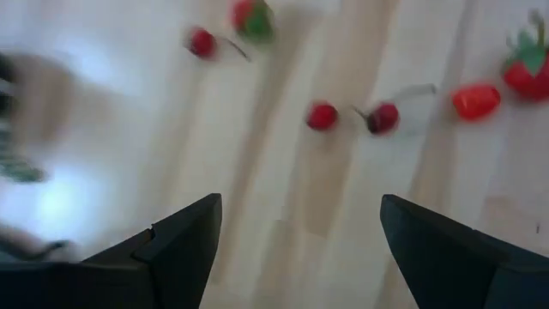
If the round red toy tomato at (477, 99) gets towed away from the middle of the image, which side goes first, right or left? right
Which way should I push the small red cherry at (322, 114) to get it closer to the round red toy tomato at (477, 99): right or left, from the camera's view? right
